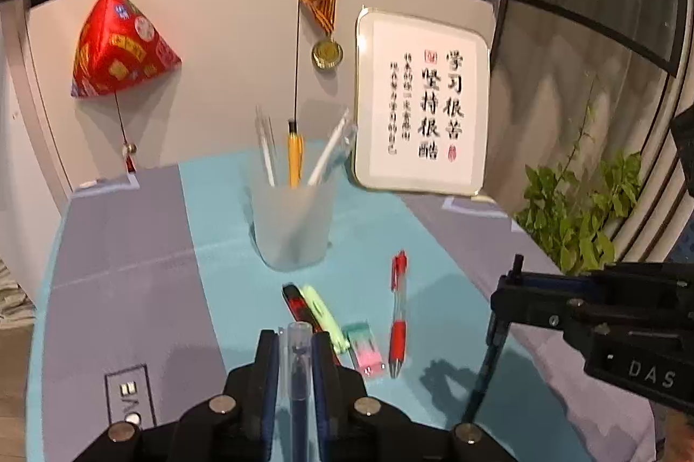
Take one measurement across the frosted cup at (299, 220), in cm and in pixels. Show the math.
Physical size ~ 6.8 cm
Edge pixels: (252, 214), (330, 224)
Size in the image = sqrt((330 - 252)**2 + (224 - 214)**2) = 79 px
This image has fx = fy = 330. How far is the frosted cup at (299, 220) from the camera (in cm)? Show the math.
Depth = focal length * physical size / size in the image = 330 * 6.8 / 79 = 28.4 cm
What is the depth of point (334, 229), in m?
0.356
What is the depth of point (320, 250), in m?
0.311
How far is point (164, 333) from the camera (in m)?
0.256
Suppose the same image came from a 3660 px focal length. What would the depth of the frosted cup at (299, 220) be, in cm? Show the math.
Depth = focal length * physical size / size in the image = 3660 * 6.8 / 79 = 315.0 cm
